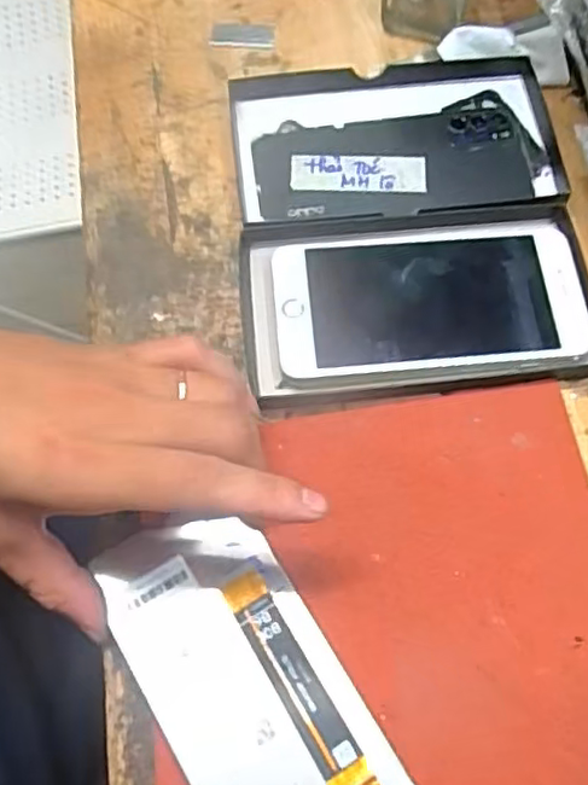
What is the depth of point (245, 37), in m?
0.446
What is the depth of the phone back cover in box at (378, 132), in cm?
41.5
